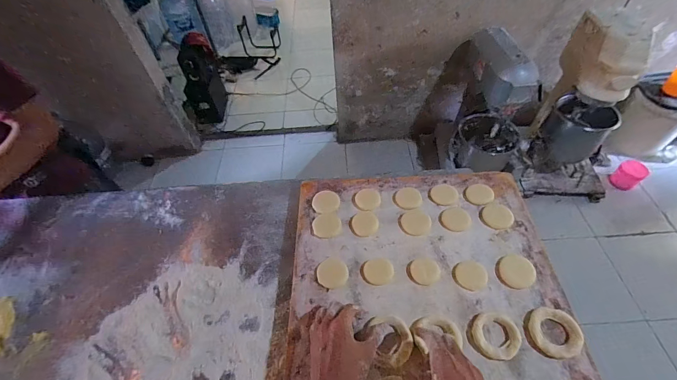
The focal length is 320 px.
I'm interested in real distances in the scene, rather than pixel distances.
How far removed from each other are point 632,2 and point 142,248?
7.646 ft

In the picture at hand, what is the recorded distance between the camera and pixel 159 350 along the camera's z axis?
51.1cm

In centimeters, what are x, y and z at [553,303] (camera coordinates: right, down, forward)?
(32.5, 17.2, 48.0)

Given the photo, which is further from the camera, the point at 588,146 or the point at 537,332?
the point at 588,146

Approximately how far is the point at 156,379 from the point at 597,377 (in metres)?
0.62

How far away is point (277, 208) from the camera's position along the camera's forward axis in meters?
0.67

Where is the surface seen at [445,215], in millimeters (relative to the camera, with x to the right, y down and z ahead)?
(199, 48, 586)

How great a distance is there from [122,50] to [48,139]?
1.09m

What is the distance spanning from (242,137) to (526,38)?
1.82 metres

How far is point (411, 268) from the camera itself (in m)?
0.53

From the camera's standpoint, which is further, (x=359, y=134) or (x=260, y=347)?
(x=359, y=134)

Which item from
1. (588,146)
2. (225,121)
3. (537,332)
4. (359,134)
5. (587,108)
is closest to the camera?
(537,332)

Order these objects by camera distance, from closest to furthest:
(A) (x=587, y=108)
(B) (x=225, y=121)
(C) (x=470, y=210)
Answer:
(C) (x=470, y=210)
(A) (x=587, y=108)
(B) (x=225, y=121)

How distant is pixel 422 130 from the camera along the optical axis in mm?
1941

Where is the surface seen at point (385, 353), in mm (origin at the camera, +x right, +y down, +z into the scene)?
(67, 236, 456)

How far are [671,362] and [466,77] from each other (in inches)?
57.65

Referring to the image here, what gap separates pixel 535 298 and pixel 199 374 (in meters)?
0.53

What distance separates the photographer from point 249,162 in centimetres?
210.8

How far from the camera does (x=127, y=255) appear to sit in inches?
24.75

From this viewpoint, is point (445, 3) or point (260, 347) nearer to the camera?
point (260, 347)

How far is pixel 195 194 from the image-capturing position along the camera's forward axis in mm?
708

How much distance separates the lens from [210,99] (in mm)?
2181

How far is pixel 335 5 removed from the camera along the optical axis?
1507mm
